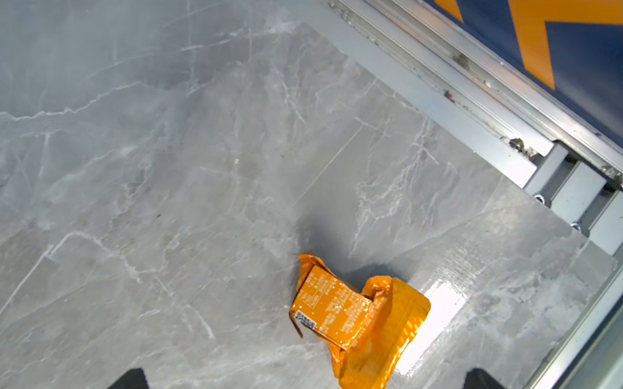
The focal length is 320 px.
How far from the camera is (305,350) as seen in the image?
0.203 metres

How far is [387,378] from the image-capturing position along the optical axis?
174 mm

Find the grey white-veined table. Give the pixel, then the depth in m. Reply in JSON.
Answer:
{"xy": [55, 174], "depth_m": 0.217}

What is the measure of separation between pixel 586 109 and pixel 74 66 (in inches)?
14.28

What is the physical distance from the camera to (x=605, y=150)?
0.241m

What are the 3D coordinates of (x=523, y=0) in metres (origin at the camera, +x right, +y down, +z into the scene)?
(0.130, -0.112, 0.204)

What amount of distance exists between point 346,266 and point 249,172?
85 millimetres

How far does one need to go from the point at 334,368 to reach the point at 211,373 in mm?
81

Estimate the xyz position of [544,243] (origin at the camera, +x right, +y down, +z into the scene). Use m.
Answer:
(0.143, 0.029, 0.200)

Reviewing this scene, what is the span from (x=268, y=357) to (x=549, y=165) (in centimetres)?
21.8

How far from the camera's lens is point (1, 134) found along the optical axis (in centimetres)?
22.0

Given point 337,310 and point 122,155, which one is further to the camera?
point 122,155

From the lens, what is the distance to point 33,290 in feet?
0.700

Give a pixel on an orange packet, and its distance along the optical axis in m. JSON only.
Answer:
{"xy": [356, 321], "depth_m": 0.185}

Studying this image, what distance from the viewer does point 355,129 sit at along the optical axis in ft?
0.684

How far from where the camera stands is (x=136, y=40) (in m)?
0.219

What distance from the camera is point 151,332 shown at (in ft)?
0.682
